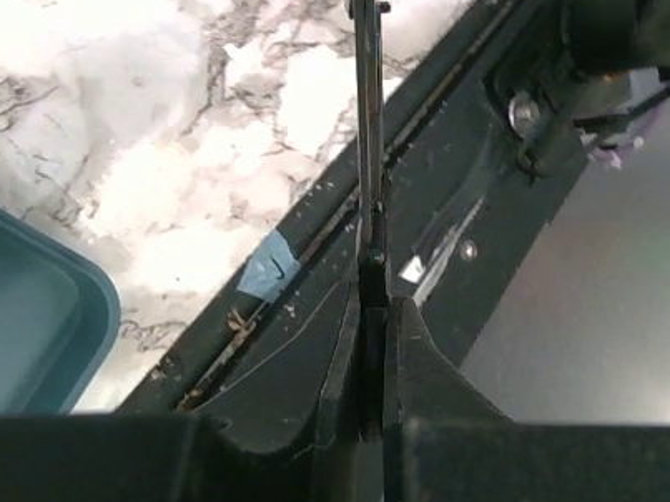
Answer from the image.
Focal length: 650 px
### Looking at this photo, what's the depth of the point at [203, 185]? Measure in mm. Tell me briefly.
The depth of the point at [203, 185] is 290 mm.

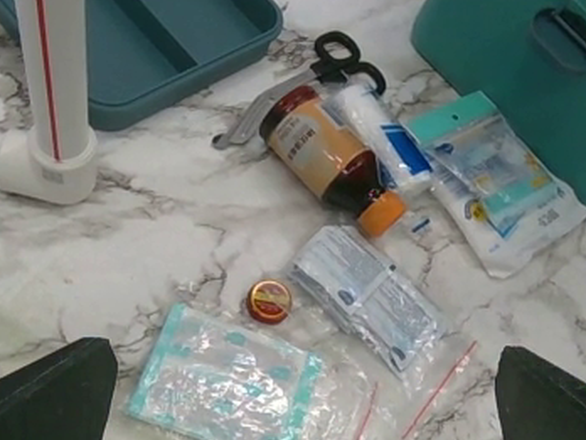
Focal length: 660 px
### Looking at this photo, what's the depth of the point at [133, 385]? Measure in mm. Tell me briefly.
The depth of the point at [133, 385] is 342 mm.

